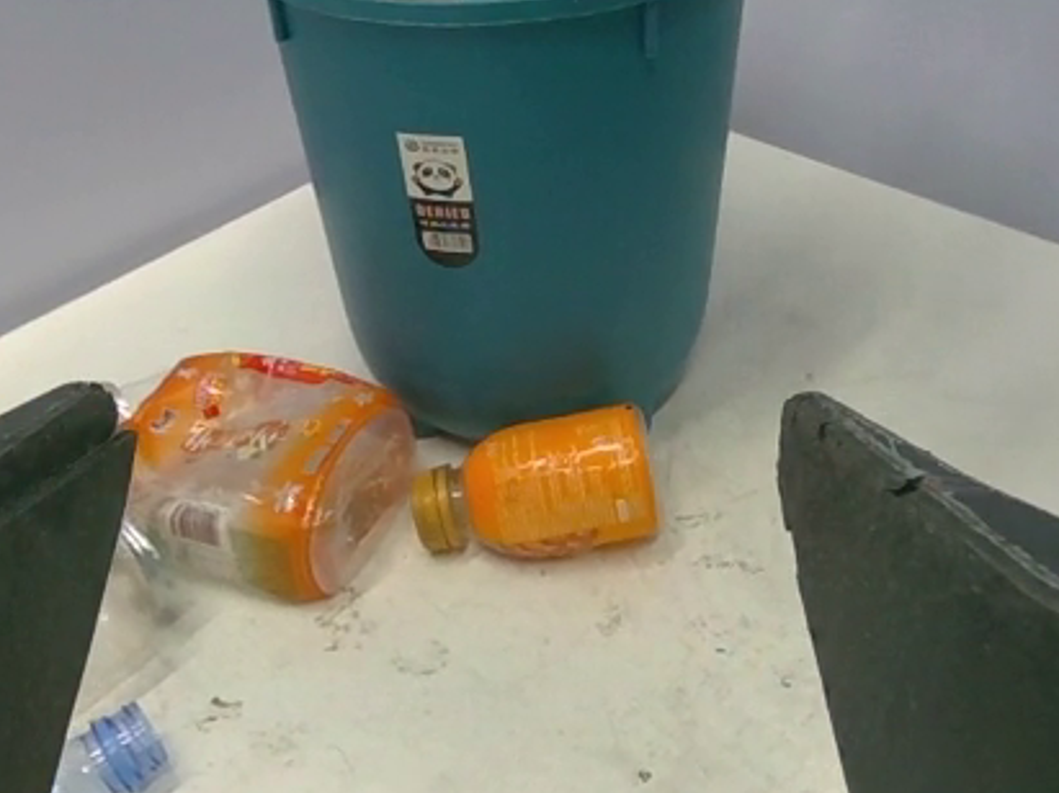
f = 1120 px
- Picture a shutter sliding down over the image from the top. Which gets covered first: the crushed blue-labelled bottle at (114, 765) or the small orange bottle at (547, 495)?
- The small orange bottle.
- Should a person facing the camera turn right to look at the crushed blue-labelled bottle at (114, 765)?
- Yes.
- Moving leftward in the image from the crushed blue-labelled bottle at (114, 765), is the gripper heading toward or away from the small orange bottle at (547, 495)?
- Away from.
